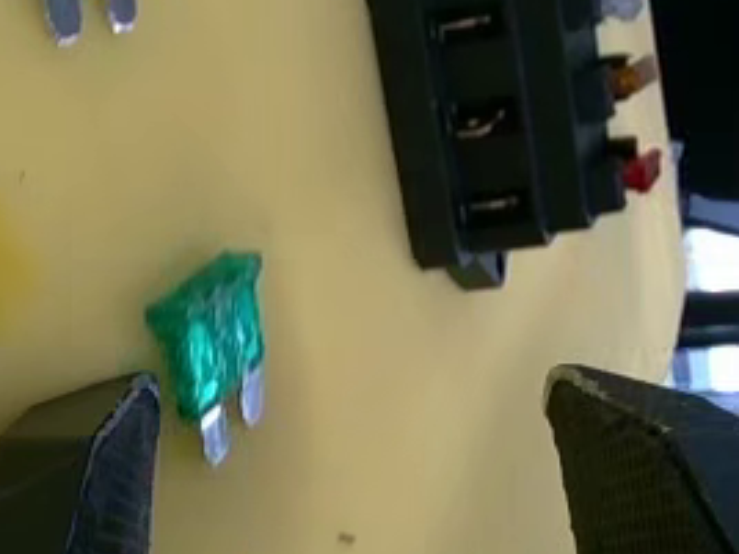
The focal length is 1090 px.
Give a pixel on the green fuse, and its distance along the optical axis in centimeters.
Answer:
(208, 340), 11.1 centimeters

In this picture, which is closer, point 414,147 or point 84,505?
point 84,505

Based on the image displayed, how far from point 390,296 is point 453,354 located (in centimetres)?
3.2

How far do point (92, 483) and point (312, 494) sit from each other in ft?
0.23

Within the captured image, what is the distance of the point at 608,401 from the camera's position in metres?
0.09

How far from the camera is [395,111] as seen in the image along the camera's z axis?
183 millimetres

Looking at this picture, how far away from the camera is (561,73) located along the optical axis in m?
0.18

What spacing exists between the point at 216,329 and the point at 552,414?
35 millimetres

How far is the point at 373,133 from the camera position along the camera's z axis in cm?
17.7

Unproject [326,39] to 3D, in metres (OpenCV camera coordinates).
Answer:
(-0.007, -0.035, 0.162)

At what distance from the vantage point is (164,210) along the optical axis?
0.373 ft

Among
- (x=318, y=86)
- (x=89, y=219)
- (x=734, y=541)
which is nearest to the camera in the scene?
(x=734, y=541)

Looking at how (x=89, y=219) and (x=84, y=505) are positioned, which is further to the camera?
(x=89, y=219)

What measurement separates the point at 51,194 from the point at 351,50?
8.3 cm

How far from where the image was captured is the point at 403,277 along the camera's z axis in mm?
187

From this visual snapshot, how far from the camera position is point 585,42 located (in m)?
0.19

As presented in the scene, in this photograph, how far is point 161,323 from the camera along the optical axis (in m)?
0.11

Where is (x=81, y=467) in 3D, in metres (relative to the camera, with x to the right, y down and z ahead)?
(-0.019, 0.013, 0.071)
